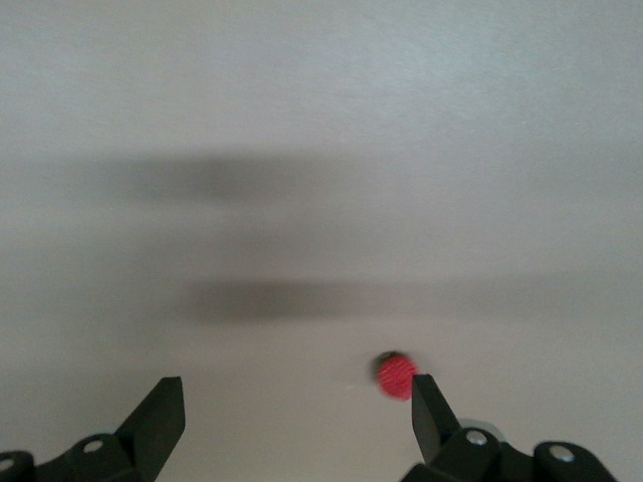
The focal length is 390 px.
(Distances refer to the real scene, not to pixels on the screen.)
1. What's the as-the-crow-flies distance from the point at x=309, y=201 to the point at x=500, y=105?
That's roughly 14 centimetres.
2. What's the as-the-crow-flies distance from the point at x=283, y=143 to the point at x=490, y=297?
That's roughly 19 centimetres.
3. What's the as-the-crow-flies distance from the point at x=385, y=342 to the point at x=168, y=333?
That's roughly 17 centimetres.
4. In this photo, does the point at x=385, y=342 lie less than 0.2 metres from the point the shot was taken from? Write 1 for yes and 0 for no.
0
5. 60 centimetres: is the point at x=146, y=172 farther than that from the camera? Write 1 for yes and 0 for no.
0
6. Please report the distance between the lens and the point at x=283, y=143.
Looks like 26 centimetres.
